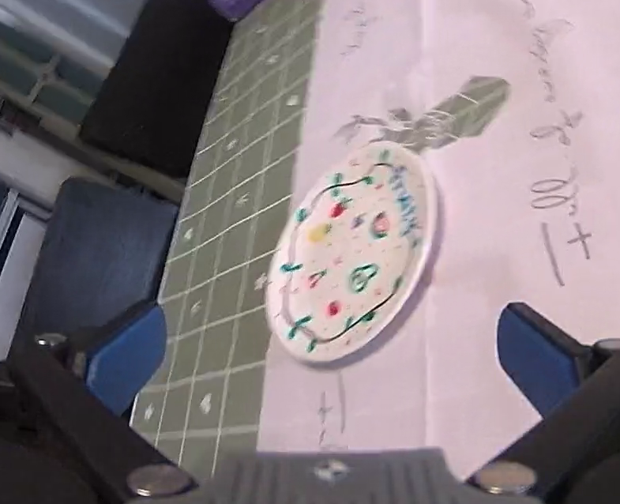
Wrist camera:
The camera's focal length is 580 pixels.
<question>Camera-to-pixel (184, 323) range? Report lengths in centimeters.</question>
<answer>53.7 cm</answer>
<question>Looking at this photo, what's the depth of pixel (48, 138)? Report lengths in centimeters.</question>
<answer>192.9 cm</answer>
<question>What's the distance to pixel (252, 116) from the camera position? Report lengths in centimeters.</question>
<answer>60.9 cm</answer>
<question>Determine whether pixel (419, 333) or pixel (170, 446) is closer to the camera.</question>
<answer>pixel (419, 333)</answer>
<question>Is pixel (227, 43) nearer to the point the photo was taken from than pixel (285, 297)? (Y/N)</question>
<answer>N</answer>
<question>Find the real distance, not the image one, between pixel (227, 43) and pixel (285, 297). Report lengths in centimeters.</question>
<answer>53.3 cm</answer>
